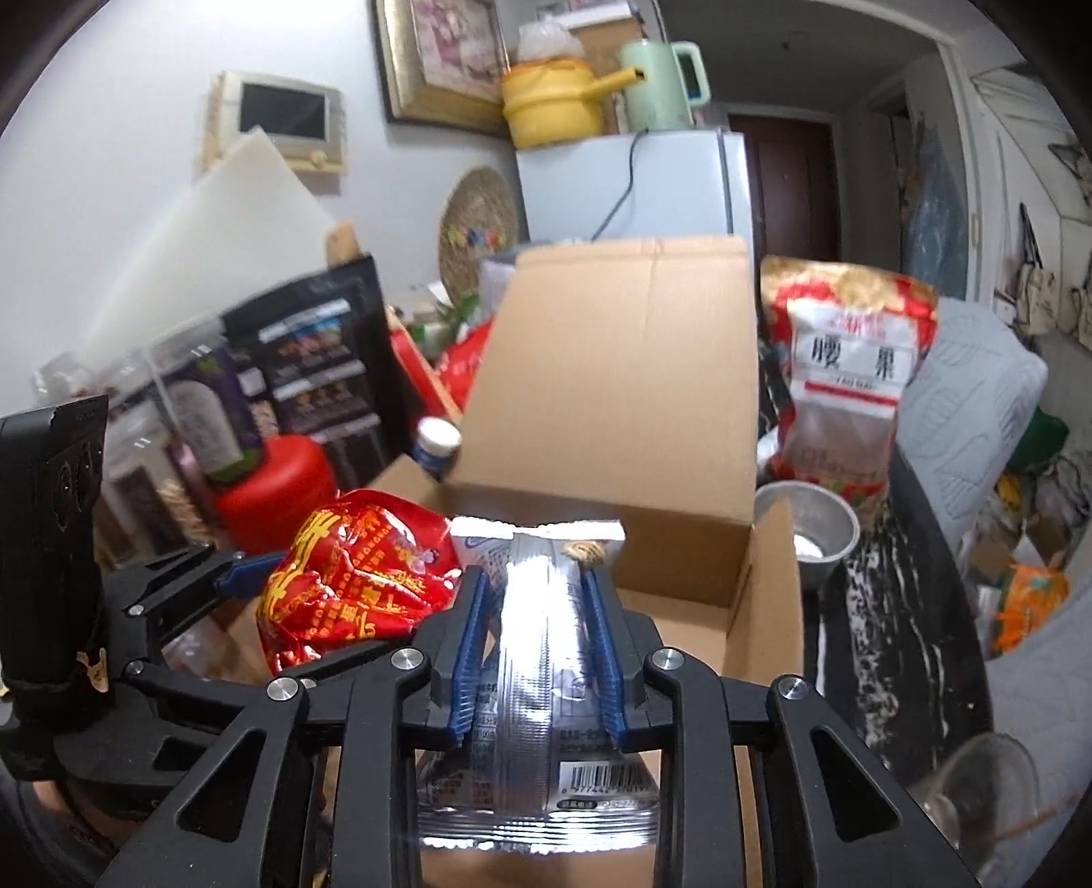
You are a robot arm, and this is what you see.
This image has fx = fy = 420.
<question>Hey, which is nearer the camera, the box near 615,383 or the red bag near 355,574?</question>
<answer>I'd say the red bag.</answer>
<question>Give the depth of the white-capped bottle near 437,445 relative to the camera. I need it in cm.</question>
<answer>Somewhere near 32 centimetres.</answer>
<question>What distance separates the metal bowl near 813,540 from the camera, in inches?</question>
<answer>Roughly 12 inches from the viewpoint.</answer>
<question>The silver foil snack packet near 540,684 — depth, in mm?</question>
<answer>Approximately 86 millimetres.</answer>
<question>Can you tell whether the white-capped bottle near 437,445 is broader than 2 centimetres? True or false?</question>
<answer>true</answer>
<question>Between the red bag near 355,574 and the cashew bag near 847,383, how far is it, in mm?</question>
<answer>approx 358 millimetres</answer>
